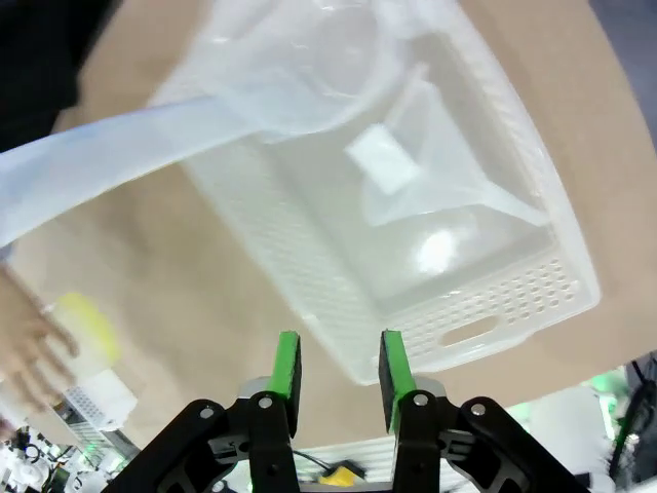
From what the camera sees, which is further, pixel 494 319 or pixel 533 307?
pixel 494 319

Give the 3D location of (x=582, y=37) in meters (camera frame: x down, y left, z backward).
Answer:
(-0.160, -0.187, -0.197)

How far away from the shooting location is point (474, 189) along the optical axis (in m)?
0.282

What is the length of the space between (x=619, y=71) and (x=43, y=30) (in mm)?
571

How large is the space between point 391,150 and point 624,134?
0.644 ft

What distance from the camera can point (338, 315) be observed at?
12.54 inches

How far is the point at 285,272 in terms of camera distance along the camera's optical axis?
29.0cm

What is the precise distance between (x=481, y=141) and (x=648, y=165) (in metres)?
0.151

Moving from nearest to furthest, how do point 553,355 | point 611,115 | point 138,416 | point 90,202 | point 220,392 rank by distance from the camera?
point 611,115 → point 553,355 → point 90,202 → point 220,392 → point 138,416

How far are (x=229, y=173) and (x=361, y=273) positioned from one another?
153 millimetres

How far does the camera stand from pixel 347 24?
0.248 m

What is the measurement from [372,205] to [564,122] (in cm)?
17.5

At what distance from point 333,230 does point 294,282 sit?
0.072 meters

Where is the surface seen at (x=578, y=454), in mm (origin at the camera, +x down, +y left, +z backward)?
(284, -349, -386)

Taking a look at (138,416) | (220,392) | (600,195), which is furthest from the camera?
(138,416)

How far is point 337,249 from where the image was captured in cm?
34.7

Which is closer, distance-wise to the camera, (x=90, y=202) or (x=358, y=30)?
(x=358, y=30)

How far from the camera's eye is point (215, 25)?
0.275m

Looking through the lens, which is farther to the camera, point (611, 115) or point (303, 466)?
point (303, 466)

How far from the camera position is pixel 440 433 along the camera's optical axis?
0.326 ft

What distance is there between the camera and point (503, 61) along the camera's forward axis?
8.97 inches

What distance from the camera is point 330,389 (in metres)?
0.447

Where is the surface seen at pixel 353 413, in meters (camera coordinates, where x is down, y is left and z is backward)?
(0.209, -0.030, -0.454)
